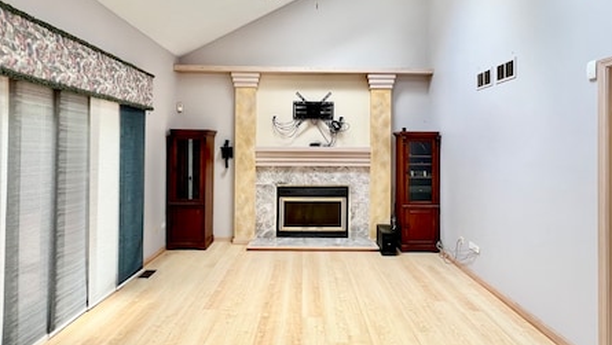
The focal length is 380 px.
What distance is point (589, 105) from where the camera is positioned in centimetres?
242

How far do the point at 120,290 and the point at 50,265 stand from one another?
1.12m

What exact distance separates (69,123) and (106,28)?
1098mm

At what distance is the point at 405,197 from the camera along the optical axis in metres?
5.37

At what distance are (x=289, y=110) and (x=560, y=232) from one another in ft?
12.9

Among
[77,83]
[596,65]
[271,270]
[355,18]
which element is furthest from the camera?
[355,18]

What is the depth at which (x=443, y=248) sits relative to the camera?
17.0ft

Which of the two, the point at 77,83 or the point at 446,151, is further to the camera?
the point at 446,151

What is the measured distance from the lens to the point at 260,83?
19.0 ft

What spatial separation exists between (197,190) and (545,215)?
412cm

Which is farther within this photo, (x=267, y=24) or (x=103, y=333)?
(x=267, y=24)

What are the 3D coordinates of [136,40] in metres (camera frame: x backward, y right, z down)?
(-4.21, -1.88, -1.48)

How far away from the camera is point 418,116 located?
579 cm

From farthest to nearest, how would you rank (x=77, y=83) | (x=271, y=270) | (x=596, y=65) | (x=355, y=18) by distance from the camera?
(x=355, y=18), (x=271, y=270), (x=77, y=83), (x=596, y=65)

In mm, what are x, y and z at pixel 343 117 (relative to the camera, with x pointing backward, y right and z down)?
(-5784, 568, -848)

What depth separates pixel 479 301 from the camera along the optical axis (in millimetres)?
3634

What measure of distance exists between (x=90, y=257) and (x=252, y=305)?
4.79 ft

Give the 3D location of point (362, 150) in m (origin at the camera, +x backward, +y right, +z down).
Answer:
(-5.72, 0.85, -0.34)

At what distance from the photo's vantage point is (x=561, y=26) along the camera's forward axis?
2.64 m

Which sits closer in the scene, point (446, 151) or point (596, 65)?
point (596, 65)

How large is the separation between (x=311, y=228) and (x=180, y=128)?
2467mm

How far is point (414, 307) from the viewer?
11.5 feet

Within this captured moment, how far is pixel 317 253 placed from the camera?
17.2ft
